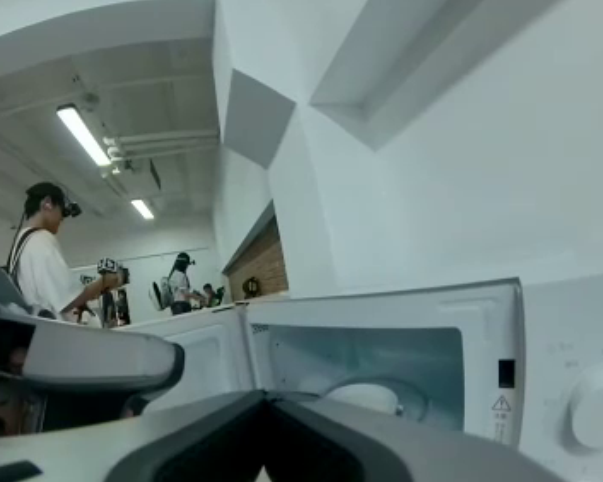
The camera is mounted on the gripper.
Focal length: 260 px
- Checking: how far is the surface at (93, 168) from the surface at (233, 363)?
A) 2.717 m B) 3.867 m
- B
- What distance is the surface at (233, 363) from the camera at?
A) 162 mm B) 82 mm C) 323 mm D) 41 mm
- C
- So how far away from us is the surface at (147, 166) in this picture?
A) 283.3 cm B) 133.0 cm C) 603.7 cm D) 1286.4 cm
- A
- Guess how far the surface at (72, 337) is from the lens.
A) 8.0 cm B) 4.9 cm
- A
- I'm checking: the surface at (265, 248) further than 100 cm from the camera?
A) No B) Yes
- B
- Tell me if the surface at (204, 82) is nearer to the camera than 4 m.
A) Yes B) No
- A
